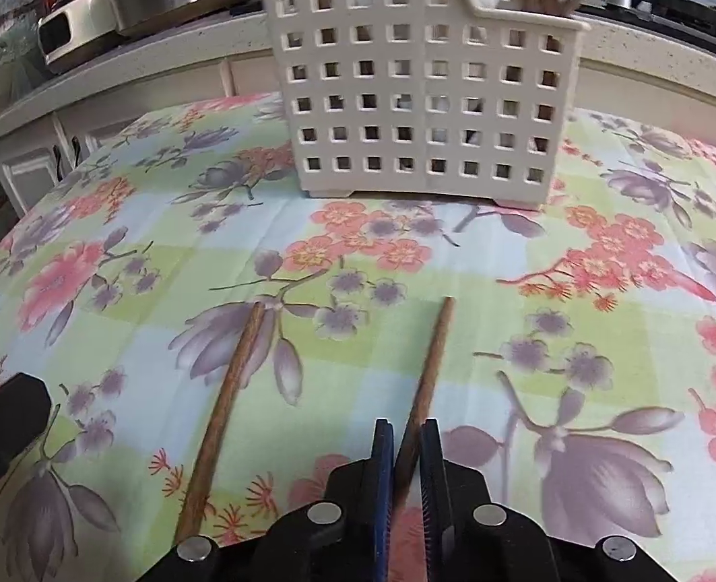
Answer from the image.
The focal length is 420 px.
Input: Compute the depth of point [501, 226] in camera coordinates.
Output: 0.204m or so.
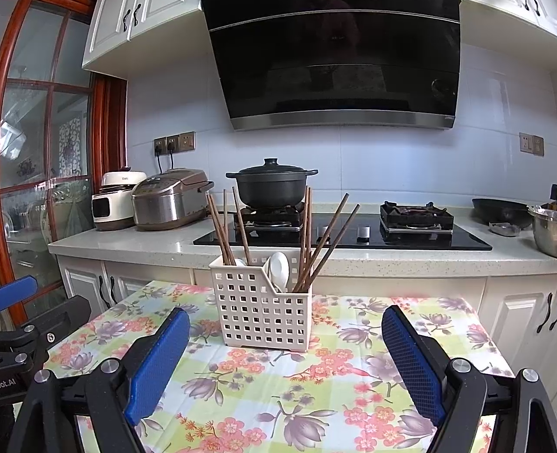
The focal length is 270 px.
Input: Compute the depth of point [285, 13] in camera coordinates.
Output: 0.699m or so.
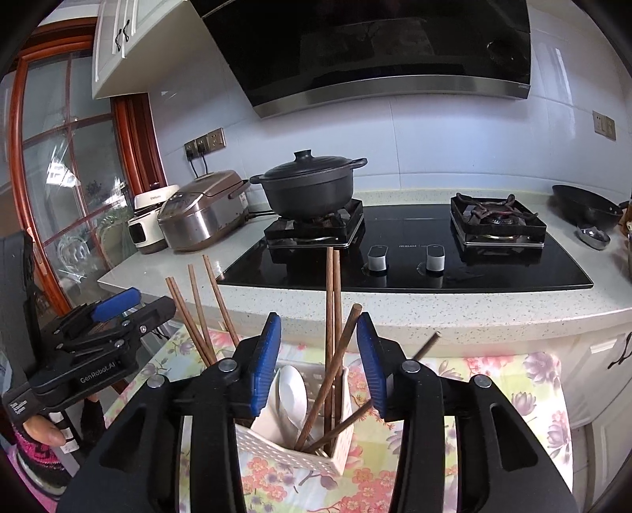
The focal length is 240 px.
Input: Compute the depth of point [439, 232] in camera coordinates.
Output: 0.515m or so.
